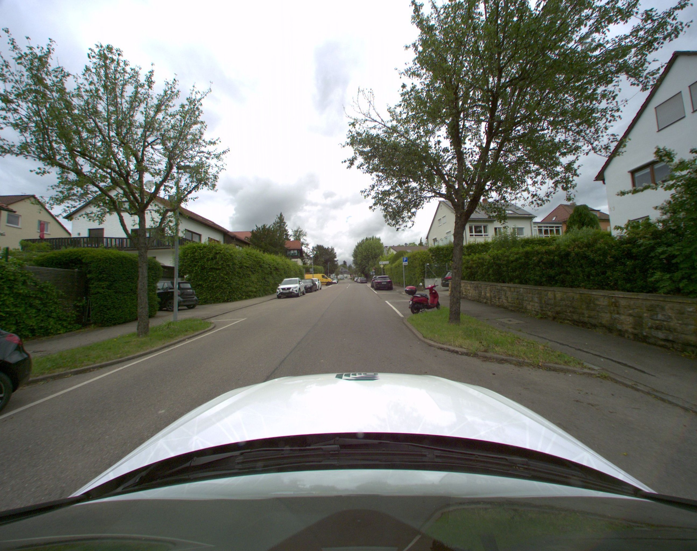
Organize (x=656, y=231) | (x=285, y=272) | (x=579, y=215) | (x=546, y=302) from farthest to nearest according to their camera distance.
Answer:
(x=579, y=215)
(x=285, y=272)
(x=546, y=302)
(x=656, y=231)

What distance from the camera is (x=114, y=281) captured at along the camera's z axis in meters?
9.44

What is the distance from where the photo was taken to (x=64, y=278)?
10.2 meters

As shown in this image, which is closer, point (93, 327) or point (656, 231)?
point (656, 231)

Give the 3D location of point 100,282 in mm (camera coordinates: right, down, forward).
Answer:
(-8820, 295, 9116)

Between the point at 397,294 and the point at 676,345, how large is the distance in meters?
15.8

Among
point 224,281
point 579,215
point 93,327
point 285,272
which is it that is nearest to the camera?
point 93,327

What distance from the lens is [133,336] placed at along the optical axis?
722cm

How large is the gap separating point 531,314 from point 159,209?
512 inches

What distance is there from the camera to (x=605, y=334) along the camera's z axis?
572cm

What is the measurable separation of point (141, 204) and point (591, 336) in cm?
1167

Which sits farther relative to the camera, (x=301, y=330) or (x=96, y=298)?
(x=96, y=298)

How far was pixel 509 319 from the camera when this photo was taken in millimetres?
7956

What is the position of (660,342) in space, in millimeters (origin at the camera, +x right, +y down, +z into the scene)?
(5629, 1241, 4775)

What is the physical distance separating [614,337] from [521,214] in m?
39.8

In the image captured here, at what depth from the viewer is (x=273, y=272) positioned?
26.0m

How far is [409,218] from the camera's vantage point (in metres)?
9.46

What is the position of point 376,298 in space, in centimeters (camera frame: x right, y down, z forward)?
(152, 158, 1682)

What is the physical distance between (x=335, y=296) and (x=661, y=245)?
1579 cm

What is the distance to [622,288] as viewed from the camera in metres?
5.71

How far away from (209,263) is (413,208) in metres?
14.9

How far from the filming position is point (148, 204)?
7167 millimetres
